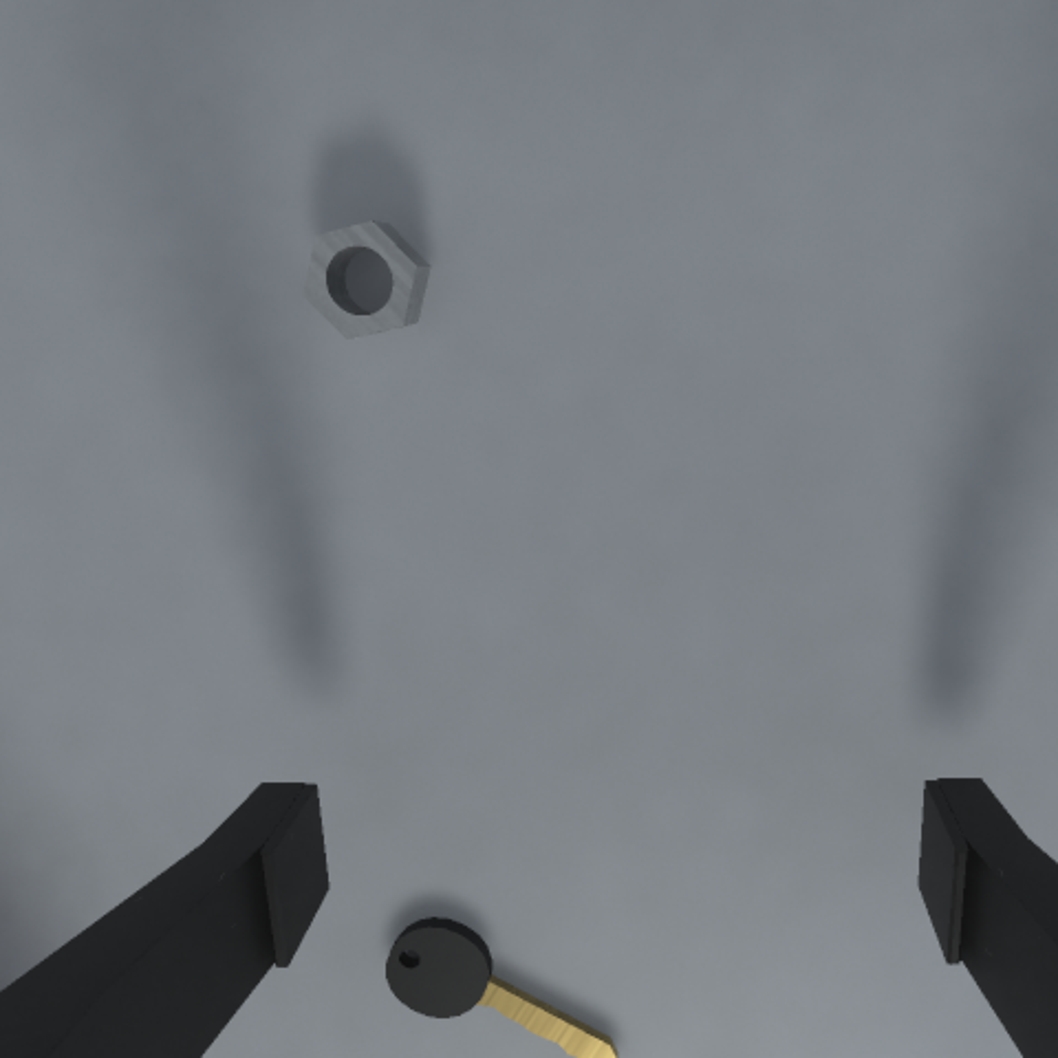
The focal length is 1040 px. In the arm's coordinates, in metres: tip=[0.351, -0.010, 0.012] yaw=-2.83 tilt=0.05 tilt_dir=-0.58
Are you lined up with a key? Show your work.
Key: at (470, 981)
Spot straight below the gripper: (629, 784)
Gap right in the picture ≈ -0.031 m
Gap up in the picture ≈ -0.040 m
Picture right, in the arm's axes = (cos(yaw), sin(yaw)) = (cos(-2.83), sin(-2.83)) = (-0.952, -0.307)
Picture up, in the arm's axes = (-sin(yaw), cos(yaw)) = (0.307, -0.952)
Move = gap right · picture right + gap up · picture up = -0.031 · (-0.952, -0.307) + (-0.040) · (0.307, -0.952) = (0.017, 0.048) m
New position = tip + move = (0.351, -0.010) + (0.017, 0.048) = (0.368, 0.038) m
Length of the move = √(0.017² + 0.048²) = 0.051 m
Lined up (within 0.02 m)? 0.051 ≥ 0.02, so no
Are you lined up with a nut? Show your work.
Nut: at (333, 278)
Spot straight below the gripper: (629, 784)
Gap right in the picture ≈ -0.044 m
Gap up in the picture ≈ 0.089 m
Picture right, in the arm's axes = (cos(yaw), sin(yaw)) = (cos(-2.83), sin(-2.83)) = (-0.952, -0.307)
Picture up, in the arm's axes = (-sin(yaw), cos(yaw)) = (0.307, -0.952)
Move = gap right · picture right + gap up · picture up = -0.044 · (-0.952, -0.307) + 0.089 · (0.307, -0.952) = (0.069, -0.071) m
New position = tip + move = (0.351, -0.010) + (0.069, -0.071) = (0.420, -0.081) m
Length of the move = √(0.069² + (-0.071)²) = 0.099 m
Lined up (within 0.02 m)? 0.099 ≥ 0.02, so no
